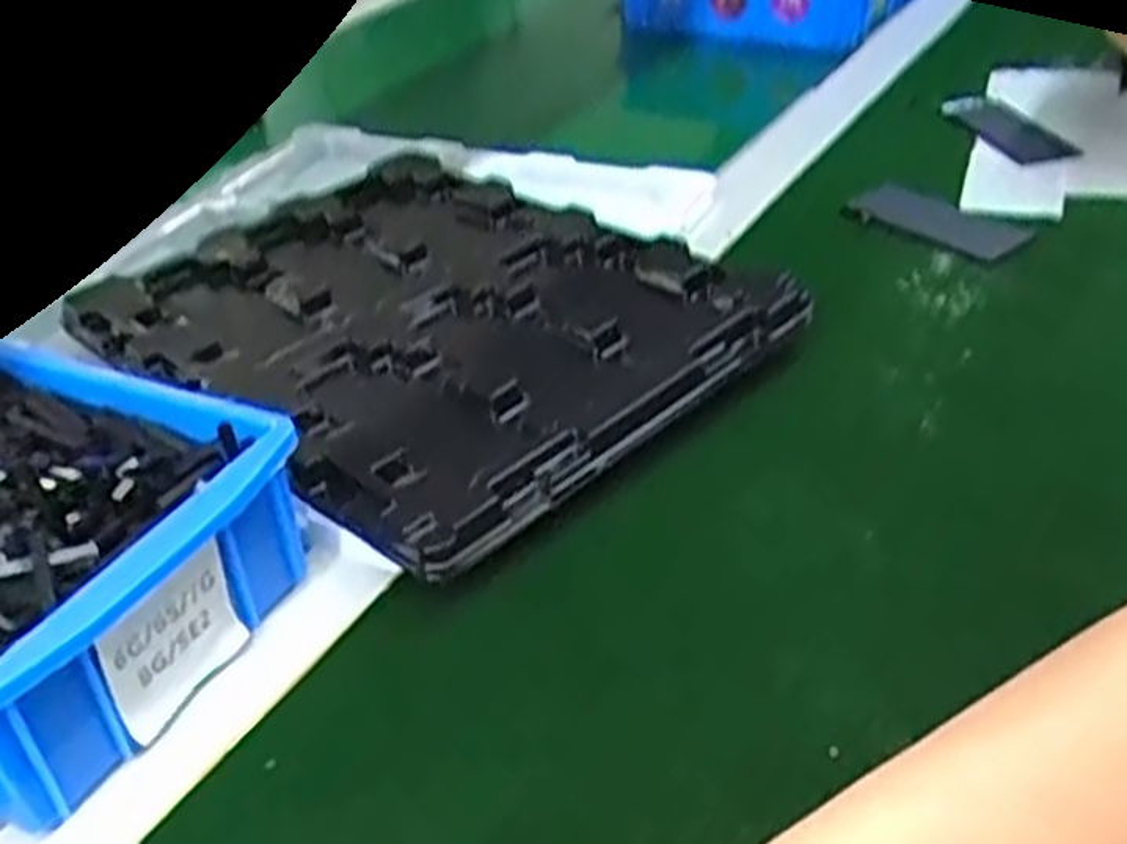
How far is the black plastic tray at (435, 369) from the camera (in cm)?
52.0
